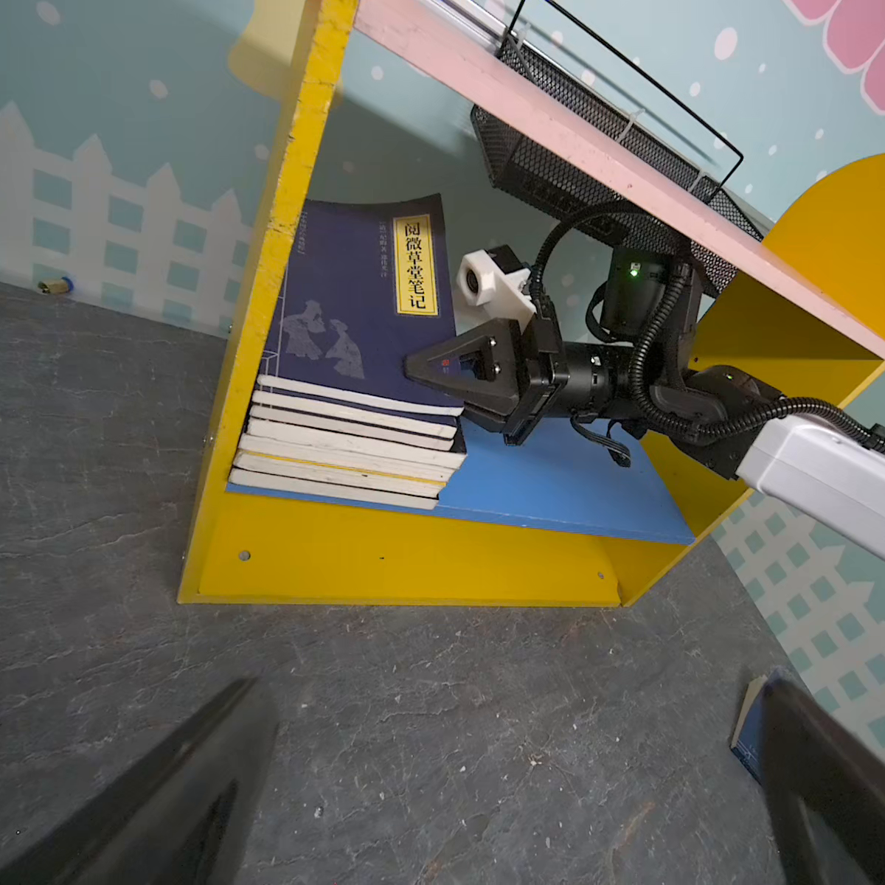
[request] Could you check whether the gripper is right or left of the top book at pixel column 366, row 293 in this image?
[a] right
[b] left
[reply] a
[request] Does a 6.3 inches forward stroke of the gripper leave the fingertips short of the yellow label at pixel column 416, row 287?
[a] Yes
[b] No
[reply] a
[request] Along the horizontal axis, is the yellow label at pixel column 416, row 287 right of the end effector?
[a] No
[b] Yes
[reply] a
